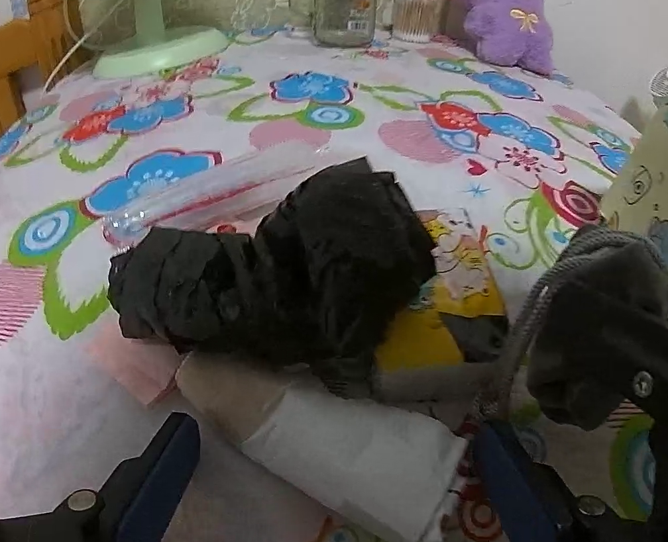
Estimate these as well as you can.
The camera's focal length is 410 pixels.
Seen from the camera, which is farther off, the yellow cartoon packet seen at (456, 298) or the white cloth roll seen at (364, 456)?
the yellow cartoon packet
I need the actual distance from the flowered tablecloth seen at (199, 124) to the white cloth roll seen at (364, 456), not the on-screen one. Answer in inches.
10.0 inches
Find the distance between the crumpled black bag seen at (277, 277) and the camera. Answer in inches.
4.4 inches
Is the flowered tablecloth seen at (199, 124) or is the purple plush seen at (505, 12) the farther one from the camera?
the purple plush
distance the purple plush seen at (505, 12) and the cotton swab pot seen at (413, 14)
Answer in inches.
4.9 inches
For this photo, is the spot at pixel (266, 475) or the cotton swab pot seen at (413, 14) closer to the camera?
the spot at pixel (266, 475)
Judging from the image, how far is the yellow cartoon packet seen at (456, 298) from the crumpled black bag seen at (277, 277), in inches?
2.3 inches
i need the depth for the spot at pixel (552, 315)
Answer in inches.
3.6 inches
